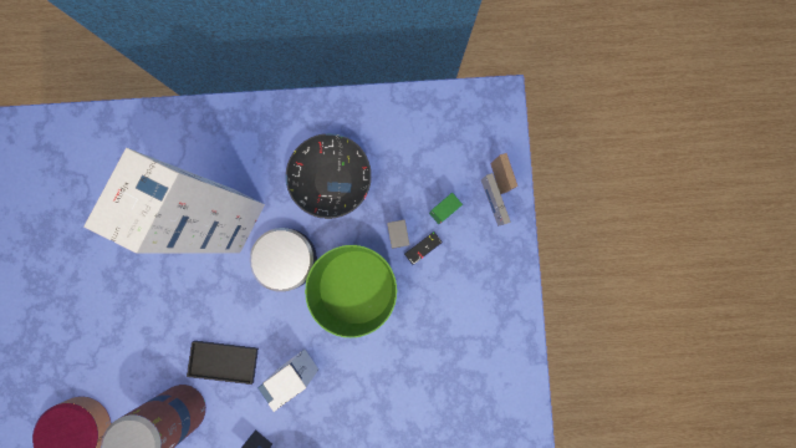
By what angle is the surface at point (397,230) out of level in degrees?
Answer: 0
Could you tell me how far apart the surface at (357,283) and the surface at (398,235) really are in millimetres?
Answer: 98
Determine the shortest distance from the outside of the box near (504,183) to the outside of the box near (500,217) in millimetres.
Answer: 10
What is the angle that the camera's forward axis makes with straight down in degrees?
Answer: 4
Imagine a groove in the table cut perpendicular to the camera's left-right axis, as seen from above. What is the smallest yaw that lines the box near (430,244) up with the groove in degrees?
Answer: 54
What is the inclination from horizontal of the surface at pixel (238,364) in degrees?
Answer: 0
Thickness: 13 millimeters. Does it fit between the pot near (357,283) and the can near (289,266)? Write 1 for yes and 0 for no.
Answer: 0
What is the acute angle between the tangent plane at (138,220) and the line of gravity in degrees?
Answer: 90
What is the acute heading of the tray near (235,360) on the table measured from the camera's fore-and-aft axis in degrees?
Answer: 82
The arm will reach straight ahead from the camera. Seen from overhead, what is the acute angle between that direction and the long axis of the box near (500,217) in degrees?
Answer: 18
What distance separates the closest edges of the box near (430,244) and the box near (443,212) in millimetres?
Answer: 11
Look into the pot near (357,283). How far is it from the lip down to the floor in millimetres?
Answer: 64
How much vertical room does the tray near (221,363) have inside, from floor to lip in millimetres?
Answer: 8
